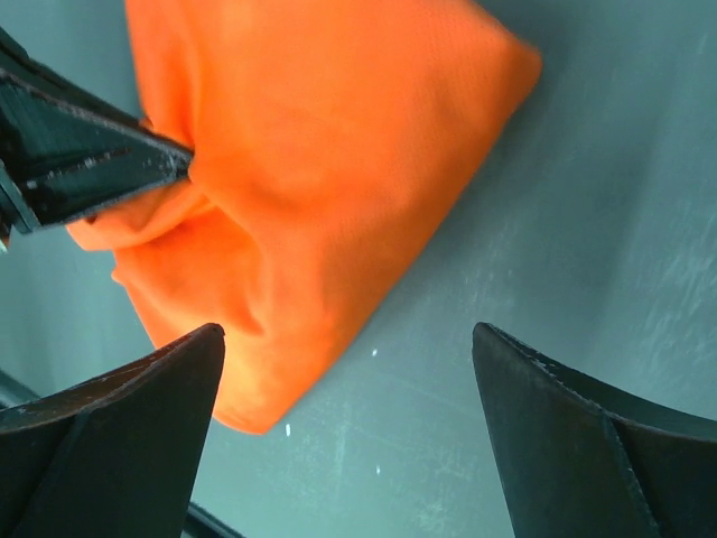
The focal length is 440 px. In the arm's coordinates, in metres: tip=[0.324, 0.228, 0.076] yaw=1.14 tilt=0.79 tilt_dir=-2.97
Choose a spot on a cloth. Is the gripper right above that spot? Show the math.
Cloth: pixel (340, 120)
Where the gripper would land: (413, 289)
Error right in the picture ≈ -0.013 m
Error up in the picture ≈ 0.070 m
Picture right, in the arm's axes = (cos(yaw), sin(yaw)) = (cos(1.14), sin(1.14)) = (0.418, 0.909)
Picture up, in the arm's axes = (-sin(yaw), cos(yaw)) = (-0.909, 0.418)
Move = error right · picture right + error up · picture up = -0.013 · (0.418, 0.909) + 0.070 · (-0.909, 0.418) = (-0.069, 0.017) m
Target = tip + move = (0.324, 0.228) + (-0.069, 0.017) = (0.255, 0.245) m
Length of the move = √((-0.069)² + 0.017²) = 0.071 m
Lined up (within 0.02 m)? 0.071 ≥ 0.02, so no
